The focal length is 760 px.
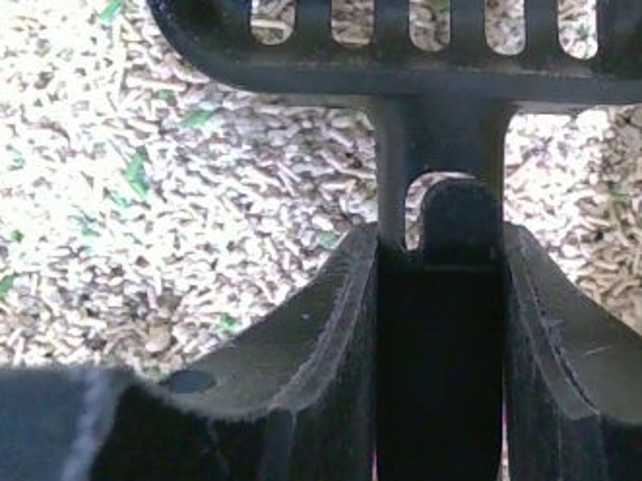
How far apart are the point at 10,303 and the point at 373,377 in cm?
13.0

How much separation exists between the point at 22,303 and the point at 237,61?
114mm

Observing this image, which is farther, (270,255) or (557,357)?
(270,255)

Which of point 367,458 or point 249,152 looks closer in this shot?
point 367,458

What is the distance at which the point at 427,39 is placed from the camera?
0.485 feet

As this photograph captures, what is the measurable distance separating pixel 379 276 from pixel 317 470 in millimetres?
58

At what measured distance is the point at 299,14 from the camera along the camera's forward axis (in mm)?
147

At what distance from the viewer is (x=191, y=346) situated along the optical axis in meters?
0.201

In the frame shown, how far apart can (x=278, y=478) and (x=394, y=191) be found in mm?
79

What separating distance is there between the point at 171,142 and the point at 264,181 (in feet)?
0.080

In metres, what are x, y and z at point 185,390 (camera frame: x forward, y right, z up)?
(0.079, -0.013, -0.014)

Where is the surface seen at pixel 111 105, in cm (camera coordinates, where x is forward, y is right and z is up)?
(18.7, -4.9, 3.2)

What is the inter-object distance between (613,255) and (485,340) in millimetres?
91

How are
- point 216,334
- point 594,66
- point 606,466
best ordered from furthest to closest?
point 216,334 → point 594,66 → point 606,466

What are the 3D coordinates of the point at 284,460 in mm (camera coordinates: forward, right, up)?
(58, -2, -16)

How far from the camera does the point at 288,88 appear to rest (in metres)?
0.127

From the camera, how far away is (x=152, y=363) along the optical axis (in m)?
0.204

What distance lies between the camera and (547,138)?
0.189m

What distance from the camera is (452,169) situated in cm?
12.8

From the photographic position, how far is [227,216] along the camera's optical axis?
18.4cm

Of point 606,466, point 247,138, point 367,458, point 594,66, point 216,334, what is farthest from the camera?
point 216,334

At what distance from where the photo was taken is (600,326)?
0.092 m
